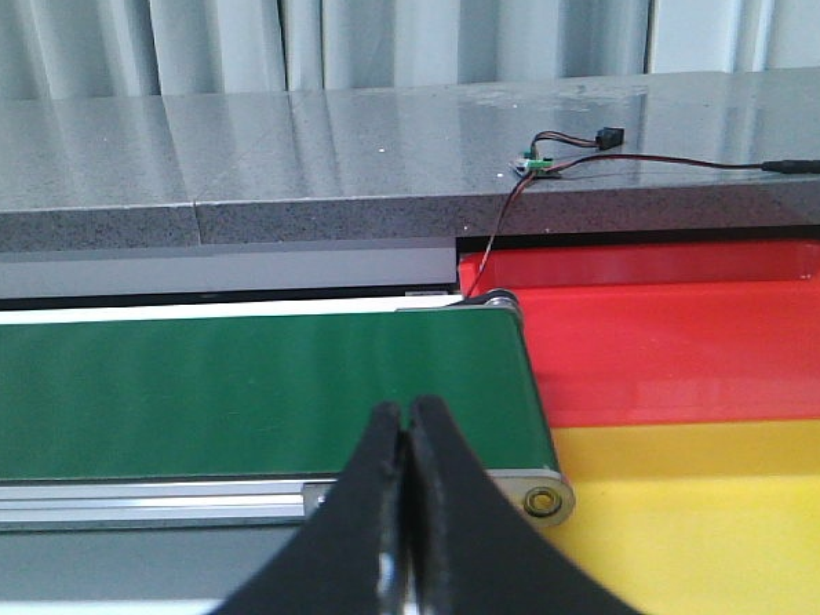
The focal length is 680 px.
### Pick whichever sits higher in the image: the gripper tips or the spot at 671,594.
The gripper tips are higher in the image.

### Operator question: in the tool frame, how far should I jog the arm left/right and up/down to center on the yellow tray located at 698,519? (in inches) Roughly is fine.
It's 6 in right and 7 in down in the gripper's frame.

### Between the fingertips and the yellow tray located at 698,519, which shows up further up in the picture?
The fingertips are further up in the picture.

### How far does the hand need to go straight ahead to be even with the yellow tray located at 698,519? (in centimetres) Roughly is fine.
The yellow tray located at 698,519: 18 cm.

